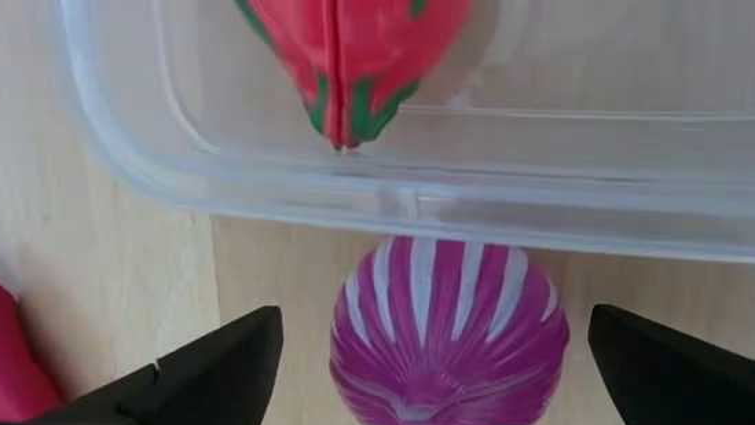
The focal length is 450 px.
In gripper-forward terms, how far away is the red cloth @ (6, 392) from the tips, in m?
0.037 m.
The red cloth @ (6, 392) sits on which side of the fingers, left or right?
Left.
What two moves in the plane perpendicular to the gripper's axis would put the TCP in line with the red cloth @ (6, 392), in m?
Left by 0.154 m, then down by 0.048 m.
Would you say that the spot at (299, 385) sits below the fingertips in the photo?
Yes.
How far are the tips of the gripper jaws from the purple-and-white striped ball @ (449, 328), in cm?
2.6 cm.
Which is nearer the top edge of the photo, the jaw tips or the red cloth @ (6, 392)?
The jaw tips.
